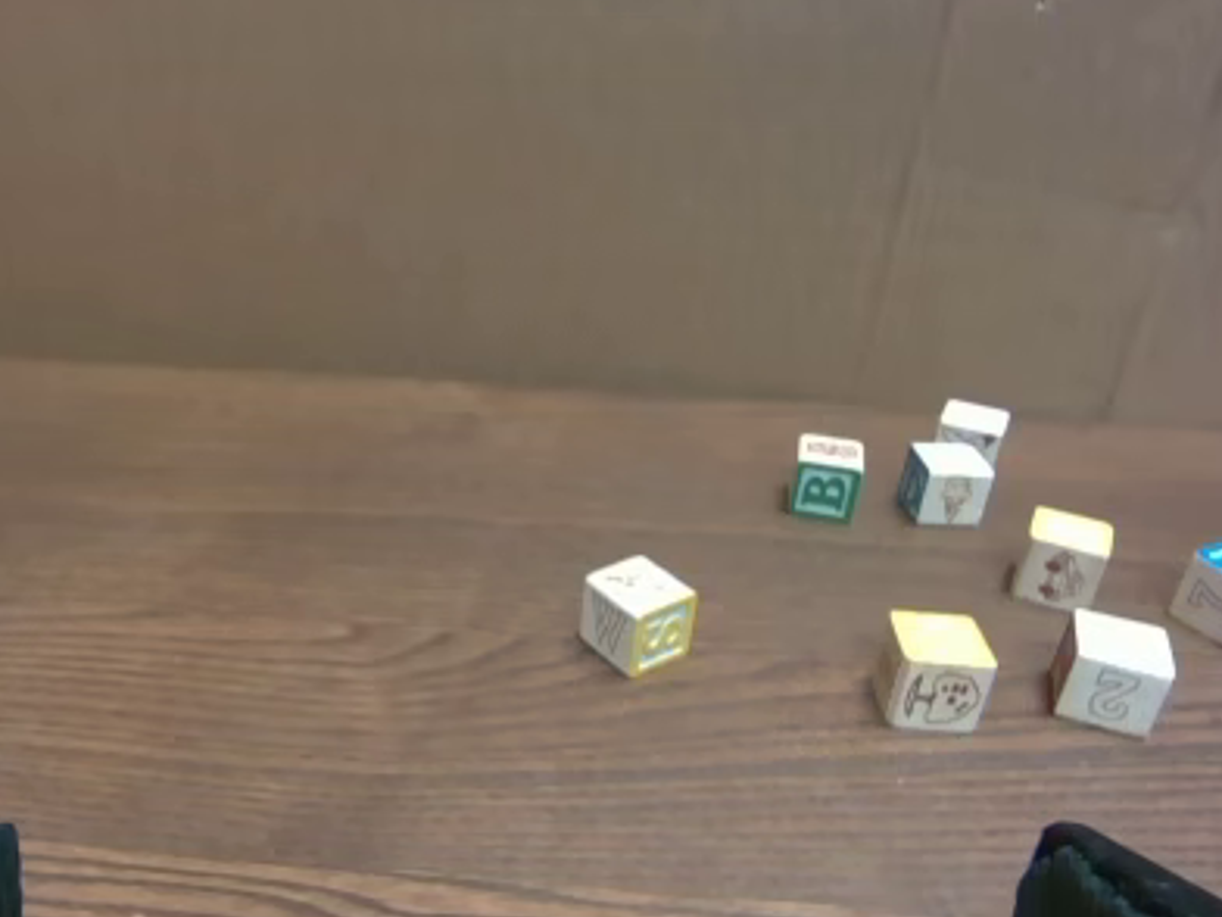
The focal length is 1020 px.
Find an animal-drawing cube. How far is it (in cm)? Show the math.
Location: (933, 675)
Opposite edges: (930, 731), (940, 616)
Apparent span = √((940 − 930)² + (731 − 616)²) = 115 px
True span ≈ 4.1 cm
Distance from the camera = focal length × true span ÷ apparent span = 1020 × 4.1 ÷ 115 = 36.4 cm
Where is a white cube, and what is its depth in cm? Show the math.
Location: (1114, 656)
Opposite edges: (1099, 724), (1126, 618)
Apparent span = √((1126 − 1099)² + (724 − 618)²) = 109 px
True span ≈ 4.0 cm
Distance from the camera = focal length × true span ÷ apparent span = 1020 × 4.0 ÷ 109 = 37.4 cm
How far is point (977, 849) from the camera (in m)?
0.314
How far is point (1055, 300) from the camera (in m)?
0.570
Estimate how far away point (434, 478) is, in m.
0.516
